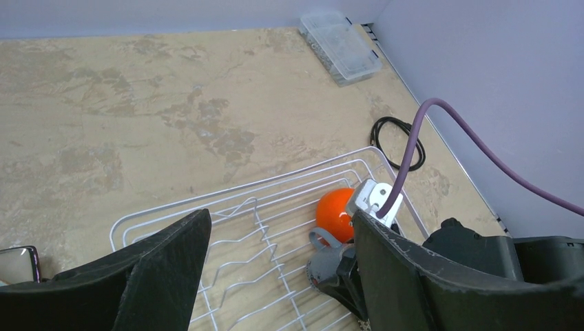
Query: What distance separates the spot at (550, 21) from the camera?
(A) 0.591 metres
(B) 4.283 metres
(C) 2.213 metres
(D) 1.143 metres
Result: A
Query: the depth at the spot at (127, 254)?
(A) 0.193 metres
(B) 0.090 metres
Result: B
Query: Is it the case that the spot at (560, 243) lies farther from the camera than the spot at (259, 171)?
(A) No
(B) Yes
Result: A
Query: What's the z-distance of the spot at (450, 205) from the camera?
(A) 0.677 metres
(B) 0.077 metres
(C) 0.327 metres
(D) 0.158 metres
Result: A
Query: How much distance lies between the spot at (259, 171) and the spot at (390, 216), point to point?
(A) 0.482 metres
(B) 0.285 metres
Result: B
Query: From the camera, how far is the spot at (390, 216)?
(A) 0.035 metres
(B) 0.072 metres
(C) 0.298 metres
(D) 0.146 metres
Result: C
